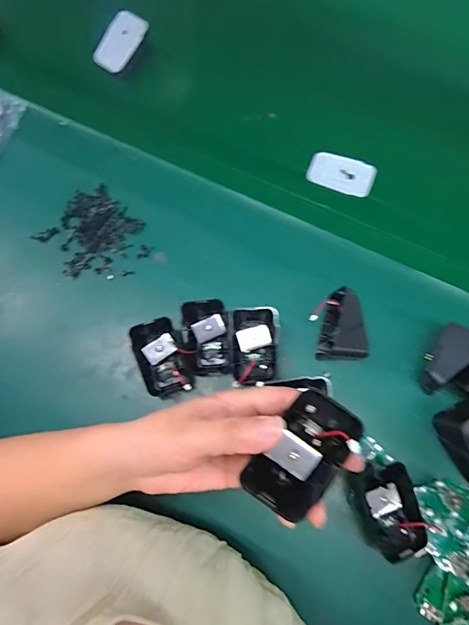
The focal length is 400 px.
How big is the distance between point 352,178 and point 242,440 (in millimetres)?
354

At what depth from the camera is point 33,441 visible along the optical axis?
0.988 ft

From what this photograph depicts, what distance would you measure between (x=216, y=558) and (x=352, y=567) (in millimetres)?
158

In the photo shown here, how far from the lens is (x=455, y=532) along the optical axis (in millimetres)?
334

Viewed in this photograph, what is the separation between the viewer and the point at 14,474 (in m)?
0.286

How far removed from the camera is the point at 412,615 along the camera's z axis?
32.7 centimetres

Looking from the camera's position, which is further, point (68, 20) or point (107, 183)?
point (68, 20)

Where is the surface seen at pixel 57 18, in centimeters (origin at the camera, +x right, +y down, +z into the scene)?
(-49.5, -82.3, 111.1)

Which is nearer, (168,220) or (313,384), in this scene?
(313,384)

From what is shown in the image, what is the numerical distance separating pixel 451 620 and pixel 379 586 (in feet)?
0.185

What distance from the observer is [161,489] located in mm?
259

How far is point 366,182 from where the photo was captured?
0.451m

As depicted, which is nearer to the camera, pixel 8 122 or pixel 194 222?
pixel 194 222

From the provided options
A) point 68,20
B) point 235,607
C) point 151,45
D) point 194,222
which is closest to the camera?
point 235,607

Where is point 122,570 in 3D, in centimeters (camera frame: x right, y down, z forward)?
(-6.2, 14.4, 22.1)

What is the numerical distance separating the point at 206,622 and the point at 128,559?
55 mm

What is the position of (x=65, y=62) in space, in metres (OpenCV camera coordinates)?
(-0.512, -0.758, 1.202)

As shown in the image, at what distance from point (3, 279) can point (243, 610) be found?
0.389 meters

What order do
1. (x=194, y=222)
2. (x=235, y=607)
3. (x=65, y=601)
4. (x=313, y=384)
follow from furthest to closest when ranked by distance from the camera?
1. (x=194, y=222)
2. (x=313, y=384)
3. (x=235, y=607)
4. (x=65, y=601)

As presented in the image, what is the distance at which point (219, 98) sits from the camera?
5.003 ft

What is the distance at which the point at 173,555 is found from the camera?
0.796 feet

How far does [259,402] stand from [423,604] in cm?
24.4

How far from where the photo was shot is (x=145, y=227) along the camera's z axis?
447mm
